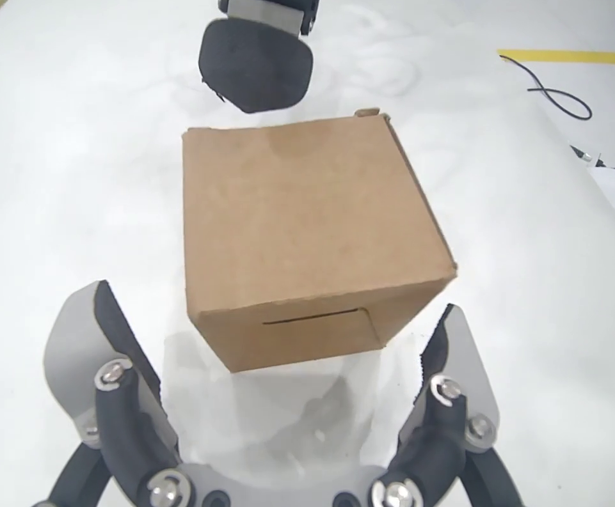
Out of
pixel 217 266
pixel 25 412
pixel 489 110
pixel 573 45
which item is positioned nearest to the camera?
pixel 217 266

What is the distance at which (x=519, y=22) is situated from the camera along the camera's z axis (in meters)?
1.672

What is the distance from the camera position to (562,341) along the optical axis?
0.549ft

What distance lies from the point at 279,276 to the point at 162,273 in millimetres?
120

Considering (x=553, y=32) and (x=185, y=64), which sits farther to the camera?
(x=553, y=32)

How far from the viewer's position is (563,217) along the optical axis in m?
0.219

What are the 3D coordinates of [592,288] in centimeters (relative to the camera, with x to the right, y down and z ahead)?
(17.3, 2.0, 18.8)

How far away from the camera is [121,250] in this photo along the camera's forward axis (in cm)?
18.4

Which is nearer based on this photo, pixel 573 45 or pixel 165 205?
pixel 165 205

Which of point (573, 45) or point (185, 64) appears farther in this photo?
point (573, 45)

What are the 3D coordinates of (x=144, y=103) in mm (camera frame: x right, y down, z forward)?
(-141, -130, 266)

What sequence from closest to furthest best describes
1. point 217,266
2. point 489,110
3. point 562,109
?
1. point 217,266
2. point 489,110
3. point 562,109

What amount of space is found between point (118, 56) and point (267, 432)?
375mm

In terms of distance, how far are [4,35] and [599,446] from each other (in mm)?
657

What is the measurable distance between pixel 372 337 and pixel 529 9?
243.6 centimetres

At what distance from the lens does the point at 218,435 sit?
130mm

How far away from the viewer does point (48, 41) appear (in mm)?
327

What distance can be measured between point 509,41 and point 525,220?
1.855m

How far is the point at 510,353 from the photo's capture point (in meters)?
0.162

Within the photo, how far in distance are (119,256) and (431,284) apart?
17.7cm

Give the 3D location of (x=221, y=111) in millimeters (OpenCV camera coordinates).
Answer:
(-72, -118, 263)

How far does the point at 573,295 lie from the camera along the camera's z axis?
7.24 inches

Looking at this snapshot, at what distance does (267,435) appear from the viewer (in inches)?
5.19
